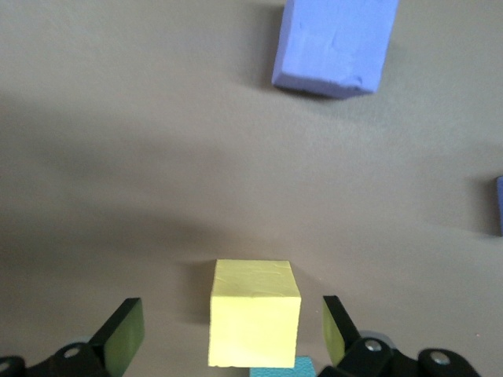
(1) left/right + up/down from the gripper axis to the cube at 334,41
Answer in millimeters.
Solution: 59 millimeters right, 146 millimeters up
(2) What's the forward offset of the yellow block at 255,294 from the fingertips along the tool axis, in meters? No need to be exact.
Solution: 0.05 meters
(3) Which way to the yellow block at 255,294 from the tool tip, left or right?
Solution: Right
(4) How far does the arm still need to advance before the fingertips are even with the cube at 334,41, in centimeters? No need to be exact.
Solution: 3 centimeters
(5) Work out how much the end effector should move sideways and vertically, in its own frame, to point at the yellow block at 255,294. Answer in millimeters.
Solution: 13 millimeters right, 20 millimeters down
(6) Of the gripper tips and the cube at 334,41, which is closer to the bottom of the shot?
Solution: The gripper tips
